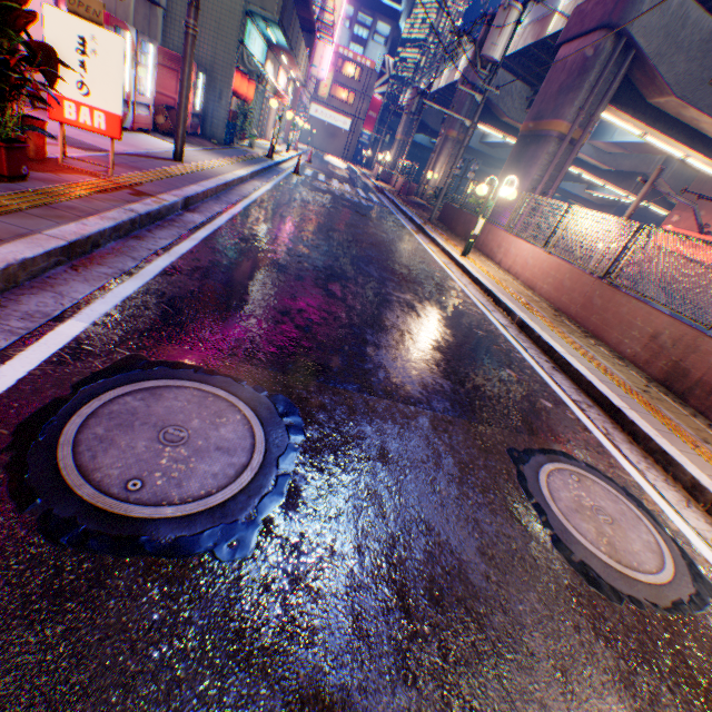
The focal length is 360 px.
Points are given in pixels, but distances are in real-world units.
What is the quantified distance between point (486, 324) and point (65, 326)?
5.85m

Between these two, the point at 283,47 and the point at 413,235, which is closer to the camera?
the point at 413,235

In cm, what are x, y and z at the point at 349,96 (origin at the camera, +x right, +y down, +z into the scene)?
(-89, -3776, 5175)

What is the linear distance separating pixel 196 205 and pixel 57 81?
222cm

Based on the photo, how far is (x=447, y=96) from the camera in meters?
36.2

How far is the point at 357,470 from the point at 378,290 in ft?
12.8

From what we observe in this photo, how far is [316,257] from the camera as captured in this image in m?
6.15

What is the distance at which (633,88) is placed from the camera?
13781 mm

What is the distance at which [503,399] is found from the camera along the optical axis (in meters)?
4.00

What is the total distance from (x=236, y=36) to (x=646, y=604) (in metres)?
17.2

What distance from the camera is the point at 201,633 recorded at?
136 centimetres

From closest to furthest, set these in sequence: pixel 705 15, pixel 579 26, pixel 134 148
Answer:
pixel 134 148 → pixel 705 15 → pixel 579 26

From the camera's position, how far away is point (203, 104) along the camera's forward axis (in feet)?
42.4

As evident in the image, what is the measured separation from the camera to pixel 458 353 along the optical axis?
4723mm

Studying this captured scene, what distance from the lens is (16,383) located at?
2000 millimetres

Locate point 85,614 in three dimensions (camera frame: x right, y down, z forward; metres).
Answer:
(-0.98, 0.94, 1.29)

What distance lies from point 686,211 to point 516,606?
34.6 m

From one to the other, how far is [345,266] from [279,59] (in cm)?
1934

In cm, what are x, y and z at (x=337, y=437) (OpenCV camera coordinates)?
(-13, 58, 254)

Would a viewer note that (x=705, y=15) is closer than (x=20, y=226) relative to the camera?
No

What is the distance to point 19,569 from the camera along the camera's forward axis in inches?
52.6

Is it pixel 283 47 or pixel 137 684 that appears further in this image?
pixel 283 47

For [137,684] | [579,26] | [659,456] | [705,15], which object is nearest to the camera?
[137,684]
